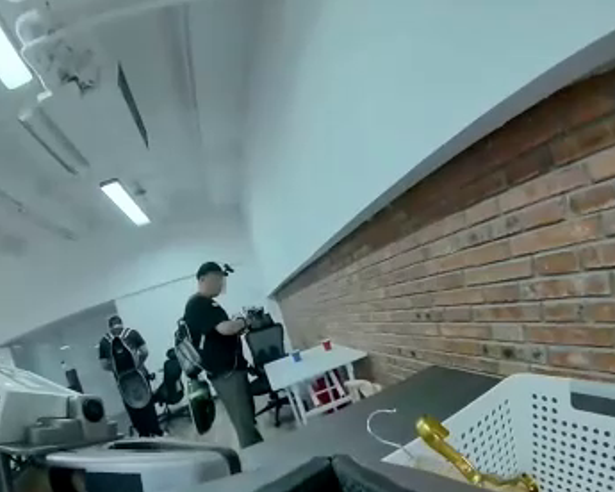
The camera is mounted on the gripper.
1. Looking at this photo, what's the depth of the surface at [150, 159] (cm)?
291.4
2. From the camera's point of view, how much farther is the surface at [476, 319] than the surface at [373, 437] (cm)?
16.6
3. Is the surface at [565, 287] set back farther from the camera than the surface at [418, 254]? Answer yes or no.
no
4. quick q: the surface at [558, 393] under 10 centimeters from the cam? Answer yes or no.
no
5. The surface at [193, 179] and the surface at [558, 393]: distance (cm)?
403.6
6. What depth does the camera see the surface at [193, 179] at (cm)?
363.8
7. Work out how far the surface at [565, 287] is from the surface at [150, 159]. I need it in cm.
355.4
